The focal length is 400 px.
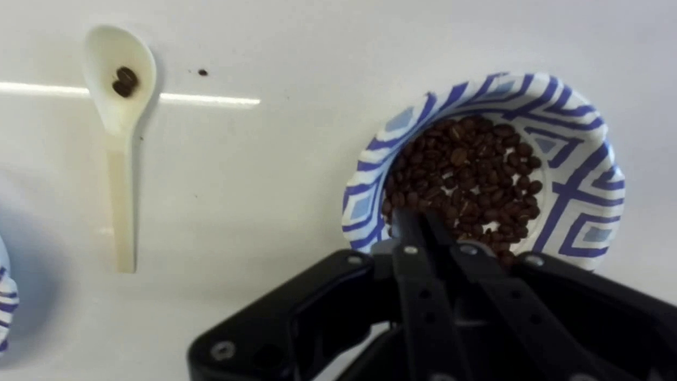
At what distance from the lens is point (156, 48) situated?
21.2cm

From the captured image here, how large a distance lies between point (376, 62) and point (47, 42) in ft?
0.569

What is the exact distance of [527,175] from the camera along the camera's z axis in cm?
23.9

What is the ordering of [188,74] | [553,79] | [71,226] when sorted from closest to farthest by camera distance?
[553,79]
[188,74]
[71,226]

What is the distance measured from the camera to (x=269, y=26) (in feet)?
0.689

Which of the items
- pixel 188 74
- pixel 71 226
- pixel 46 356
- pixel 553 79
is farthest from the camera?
pixel 46 356

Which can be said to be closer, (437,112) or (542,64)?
(437,112)

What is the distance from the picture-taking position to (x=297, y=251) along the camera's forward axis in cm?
25.5

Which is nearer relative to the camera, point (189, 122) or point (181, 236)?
point (189, 122)

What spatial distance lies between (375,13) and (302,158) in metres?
0.088

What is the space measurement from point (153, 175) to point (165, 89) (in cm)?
5.1

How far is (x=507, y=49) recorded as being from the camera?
0.713 feet

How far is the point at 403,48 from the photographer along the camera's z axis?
0.708 ft

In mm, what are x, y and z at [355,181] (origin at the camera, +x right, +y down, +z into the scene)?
(9, -4, 200)

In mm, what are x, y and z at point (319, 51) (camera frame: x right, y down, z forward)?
(-10, -75, 215)

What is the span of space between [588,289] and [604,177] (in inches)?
5.16

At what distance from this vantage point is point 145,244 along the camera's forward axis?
0.822 feet

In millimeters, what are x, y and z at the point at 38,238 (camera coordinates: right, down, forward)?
(-185, 29, 247)

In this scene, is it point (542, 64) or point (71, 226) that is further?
point (71, 226)

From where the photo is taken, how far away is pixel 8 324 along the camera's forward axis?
224mm

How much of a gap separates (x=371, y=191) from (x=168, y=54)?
13.0 centimetres

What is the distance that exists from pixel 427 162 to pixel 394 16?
0.081 meters

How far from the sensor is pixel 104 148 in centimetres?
22.9
